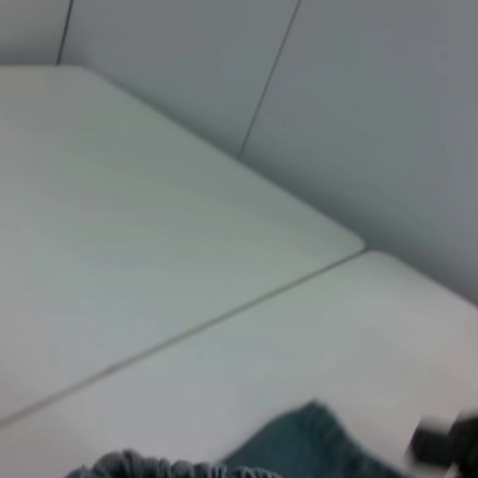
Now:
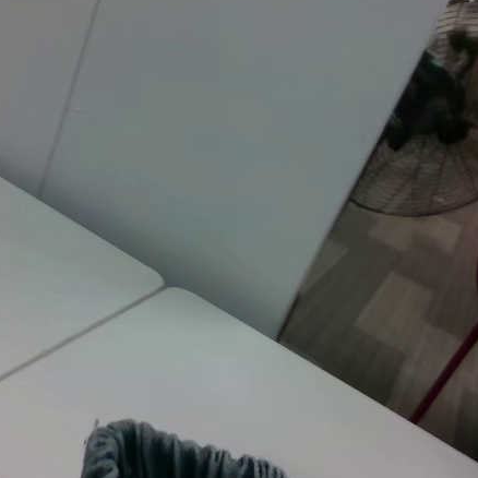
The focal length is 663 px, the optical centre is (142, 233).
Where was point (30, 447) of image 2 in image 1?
[257, 375]
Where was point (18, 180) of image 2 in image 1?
[218, 145]
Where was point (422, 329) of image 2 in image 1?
out of view
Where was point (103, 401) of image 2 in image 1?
[317, 345]
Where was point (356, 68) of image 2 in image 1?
out of view
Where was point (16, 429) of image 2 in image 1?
[245, 358]
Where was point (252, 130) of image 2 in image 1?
[470, 96]
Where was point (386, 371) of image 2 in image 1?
out of view
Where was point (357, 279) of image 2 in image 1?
out of view
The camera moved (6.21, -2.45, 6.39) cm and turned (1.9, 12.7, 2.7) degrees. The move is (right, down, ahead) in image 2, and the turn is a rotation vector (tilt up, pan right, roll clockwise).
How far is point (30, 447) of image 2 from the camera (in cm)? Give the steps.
Match in image 1: (257, 375)
Lens distortion: small
Without the rotation = (257, 375) rotated by (-1.9, -12.7, -2.7) degrees = (116, 394)
Parallax in x = 116 − 30 = 86 px
Pixels from centre = 116 − 142 = -26 px
Depth = (focal length × move right − pixels from centre × move ahead) ÷ parallax = (663 × 6.21 − (-26) × 6.39) ÷ 86 = (4117.23 − (-166.14)) ÷ 86 = 4283.37 ÷ 86 = 49.8 cm
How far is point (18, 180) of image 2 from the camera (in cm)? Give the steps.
Match in image 1: (218, 145)
Lens distortion: small
Without the rotation = (218, 145) rotated by (-1.9, -12.7, -2.7) degrees = (67, 167)
Parallax in x = 67 − 18 = 49 px
Pixels from centre = 67 − 142 = -75 px
Depth = (focal length × move right − pixels from centre × move ahead) ÷ parallax = (663 × 6.21 − (-75) × 6.39) ÷ 49 = (4117.23 − (-479.25)) ÷ 49 = 4596.48 ÷ 49 = 93.8 cm
